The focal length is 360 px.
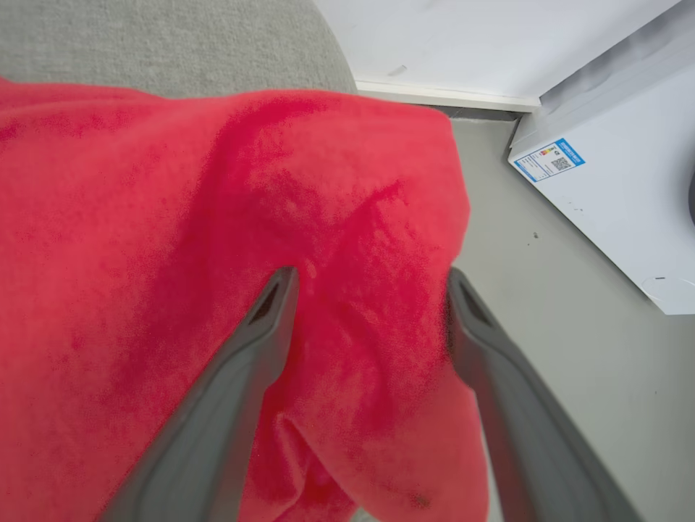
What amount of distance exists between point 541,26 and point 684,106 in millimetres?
206

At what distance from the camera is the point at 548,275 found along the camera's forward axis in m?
0.642

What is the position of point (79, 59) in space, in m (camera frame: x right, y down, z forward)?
(-0.106, -0.079, 0.138)

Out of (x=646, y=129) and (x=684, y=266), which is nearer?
(x=646, y=129)

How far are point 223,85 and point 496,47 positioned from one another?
449 mm

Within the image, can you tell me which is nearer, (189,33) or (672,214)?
(189,33)

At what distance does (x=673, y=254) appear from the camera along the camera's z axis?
0.586 meters

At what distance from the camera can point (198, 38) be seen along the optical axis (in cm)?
17.2

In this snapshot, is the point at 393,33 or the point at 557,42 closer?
the point at 393,33

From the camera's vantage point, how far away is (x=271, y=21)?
7.99 inches

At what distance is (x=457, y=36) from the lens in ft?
1.424

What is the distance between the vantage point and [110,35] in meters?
0.148

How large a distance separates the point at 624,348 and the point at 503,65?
1.922ft

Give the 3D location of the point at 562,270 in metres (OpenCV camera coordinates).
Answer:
(0.411, 0.019, 0.660)

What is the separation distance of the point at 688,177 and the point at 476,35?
0.368 metres

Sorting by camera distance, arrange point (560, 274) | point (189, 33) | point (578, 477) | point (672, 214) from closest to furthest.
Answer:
point (578, 477)
point (189, 33)
point (672, 214)
point (560, 274)

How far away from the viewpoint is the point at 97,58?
142 millimetres

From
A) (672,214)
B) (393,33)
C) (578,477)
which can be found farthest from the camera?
(672,214)

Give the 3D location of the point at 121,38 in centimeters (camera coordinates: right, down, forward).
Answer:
(-9.7, -9.6, 15.0)

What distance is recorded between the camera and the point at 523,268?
0.621 m

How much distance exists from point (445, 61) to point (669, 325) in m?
0.767

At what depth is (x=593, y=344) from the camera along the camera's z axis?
2.111ft

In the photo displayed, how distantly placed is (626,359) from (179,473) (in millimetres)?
853
